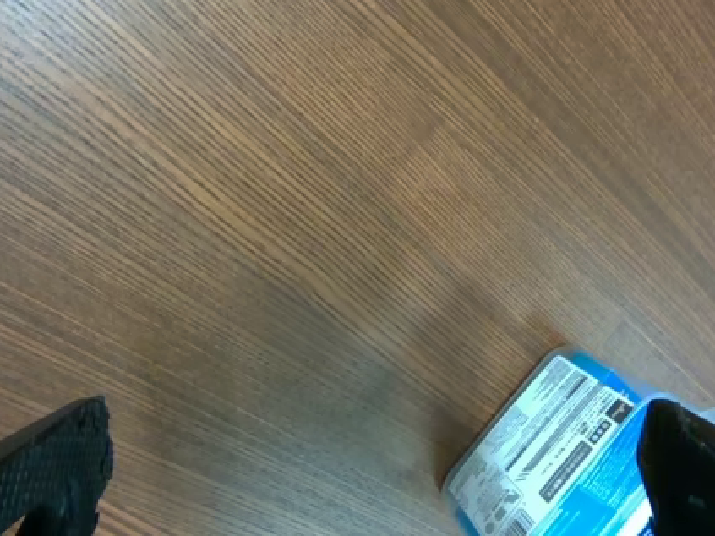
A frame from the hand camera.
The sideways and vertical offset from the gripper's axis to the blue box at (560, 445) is 4 in to the right and 5 in down.
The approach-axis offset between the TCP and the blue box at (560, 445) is 5 in.
